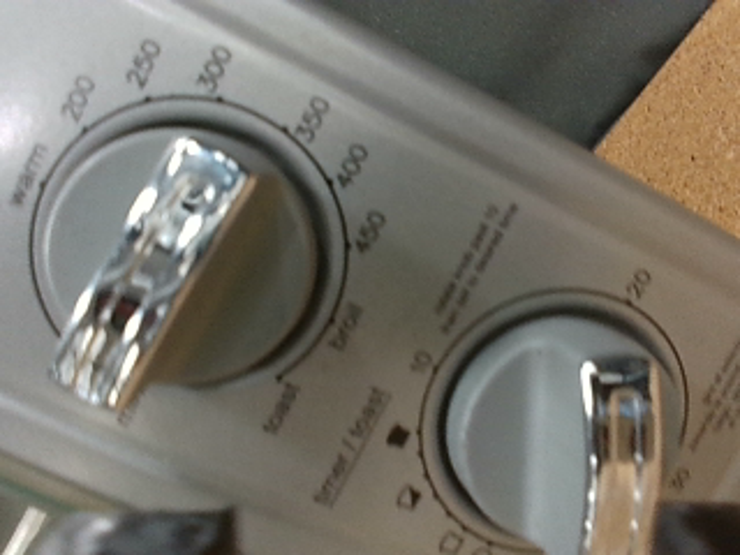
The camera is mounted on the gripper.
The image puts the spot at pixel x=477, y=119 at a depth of 100 mm.
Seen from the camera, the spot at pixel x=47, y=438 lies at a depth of 103 mm.
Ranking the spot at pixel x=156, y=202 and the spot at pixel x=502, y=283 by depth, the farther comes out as the spot at pixel x=502, y=283.
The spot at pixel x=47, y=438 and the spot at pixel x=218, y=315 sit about 34 mm from each other.
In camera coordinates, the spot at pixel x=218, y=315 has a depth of 93 mm.
